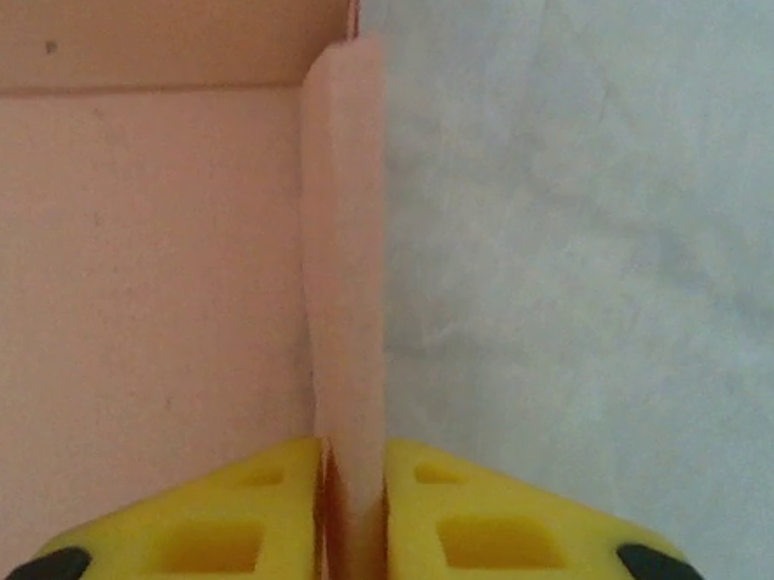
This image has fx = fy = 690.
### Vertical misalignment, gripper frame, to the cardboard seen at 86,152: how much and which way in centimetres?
3.2 up

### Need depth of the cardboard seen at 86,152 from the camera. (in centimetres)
11.3

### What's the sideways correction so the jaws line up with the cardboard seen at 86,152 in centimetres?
4.3 left

